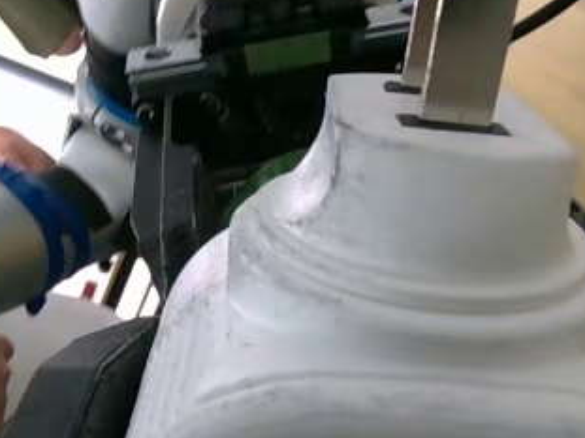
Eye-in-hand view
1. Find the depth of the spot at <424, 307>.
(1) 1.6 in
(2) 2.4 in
2
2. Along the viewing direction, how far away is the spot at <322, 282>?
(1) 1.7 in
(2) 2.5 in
2
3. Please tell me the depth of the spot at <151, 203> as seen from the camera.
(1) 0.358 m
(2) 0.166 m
2
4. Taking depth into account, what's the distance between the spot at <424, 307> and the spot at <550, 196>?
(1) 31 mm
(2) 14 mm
2
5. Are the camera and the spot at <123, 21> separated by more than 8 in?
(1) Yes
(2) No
1
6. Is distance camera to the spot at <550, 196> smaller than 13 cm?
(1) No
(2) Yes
2
